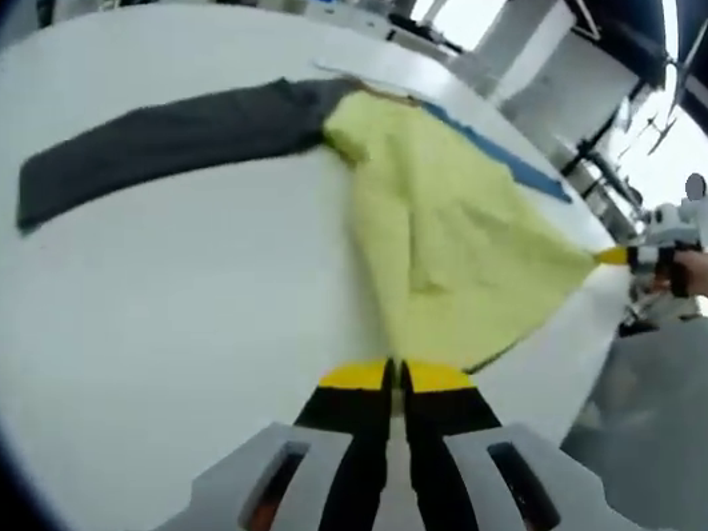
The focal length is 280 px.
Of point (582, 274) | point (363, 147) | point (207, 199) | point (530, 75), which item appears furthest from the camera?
point (530, 75)

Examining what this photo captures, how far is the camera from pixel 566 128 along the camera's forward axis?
124.62 inches

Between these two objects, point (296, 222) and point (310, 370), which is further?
point (296, 222)

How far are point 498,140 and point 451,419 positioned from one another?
645 millimetres

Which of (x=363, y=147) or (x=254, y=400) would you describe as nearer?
(x=254, y=400)

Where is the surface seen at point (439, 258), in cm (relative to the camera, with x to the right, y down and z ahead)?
(6.2, -0.5, 19.9)

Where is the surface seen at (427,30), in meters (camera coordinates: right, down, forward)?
(0.649, -2.350, 2.044)

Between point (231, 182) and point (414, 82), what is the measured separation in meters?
0.571

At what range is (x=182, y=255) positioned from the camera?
0.142 metres

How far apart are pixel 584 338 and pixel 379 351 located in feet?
0.849

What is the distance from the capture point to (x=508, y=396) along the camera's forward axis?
16.3cm

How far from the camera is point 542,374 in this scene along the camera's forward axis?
0.185m

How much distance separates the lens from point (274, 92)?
0.281 meters

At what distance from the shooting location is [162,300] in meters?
0.124

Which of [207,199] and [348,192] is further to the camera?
[348,192]

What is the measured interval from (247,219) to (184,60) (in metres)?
0.320

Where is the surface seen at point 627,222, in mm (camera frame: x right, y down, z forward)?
(2130, -291, 1429)

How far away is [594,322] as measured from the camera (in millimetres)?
262

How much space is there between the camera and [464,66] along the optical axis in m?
2.078

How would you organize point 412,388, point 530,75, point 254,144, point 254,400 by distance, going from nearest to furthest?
point 412,388, point 254,400, point 254,144, point 530,75

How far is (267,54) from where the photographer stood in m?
0.363

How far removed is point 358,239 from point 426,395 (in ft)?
0.429

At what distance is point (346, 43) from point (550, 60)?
16.070 feet
